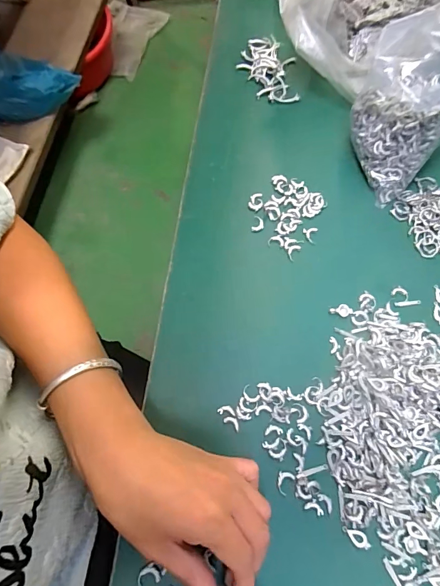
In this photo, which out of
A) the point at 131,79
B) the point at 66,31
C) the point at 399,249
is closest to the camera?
the point at 399,249

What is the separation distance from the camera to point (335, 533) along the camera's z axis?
0.275 meters

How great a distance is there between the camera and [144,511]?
0.219m

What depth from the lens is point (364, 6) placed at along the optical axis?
436 millimetres

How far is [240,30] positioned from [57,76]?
819mm

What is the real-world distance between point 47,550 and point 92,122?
4.477 ft

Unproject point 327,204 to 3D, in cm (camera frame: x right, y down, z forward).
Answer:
(10.8, -8.8, 37.9)

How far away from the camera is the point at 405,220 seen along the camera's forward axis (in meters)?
0.367

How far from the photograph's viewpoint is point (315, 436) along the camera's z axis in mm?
300

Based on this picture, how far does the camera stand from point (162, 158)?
1.278m

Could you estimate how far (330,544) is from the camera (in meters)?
0.273

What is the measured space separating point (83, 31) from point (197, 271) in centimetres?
126.7

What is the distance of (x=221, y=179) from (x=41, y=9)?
1300 millimetres

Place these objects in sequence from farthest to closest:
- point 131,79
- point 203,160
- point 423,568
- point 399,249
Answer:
point 131,79, point 203,160, point 399,249, point 423,568

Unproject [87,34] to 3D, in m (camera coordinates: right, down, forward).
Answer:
(-0.417, -0.821, 1.246)

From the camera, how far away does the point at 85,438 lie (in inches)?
9.56

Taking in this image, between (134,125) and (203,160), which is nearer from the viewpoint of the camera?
(203,160)

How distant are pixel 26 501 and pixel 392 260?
33.4cm

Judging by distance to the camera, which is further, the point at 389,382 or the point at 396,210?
the point at 396,210

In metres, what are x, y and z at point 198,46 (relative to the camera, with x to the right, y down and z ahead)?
(-0.076, -0.899, 1.404)

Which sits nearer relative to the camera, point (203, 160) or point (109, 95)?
point (203, 160)

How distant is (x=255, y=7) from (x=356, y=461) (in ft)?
1.730

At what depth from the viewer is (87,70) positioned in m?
1.306
